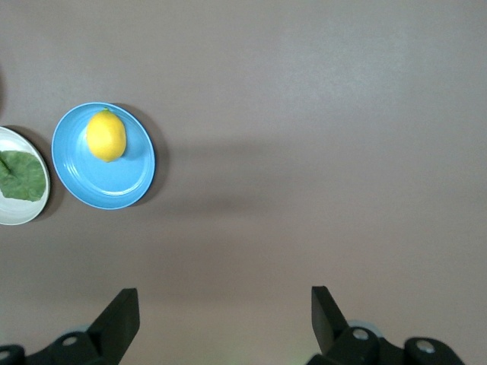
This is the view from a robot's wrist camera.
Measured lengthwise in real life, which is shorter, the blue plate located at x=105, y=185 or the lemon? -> the lemon
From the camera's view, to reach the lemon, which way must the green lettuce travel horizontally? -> right
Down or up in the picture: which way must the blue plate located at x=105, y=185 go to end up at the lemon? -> up
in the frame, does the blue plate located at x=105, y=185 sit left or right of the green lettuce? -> right
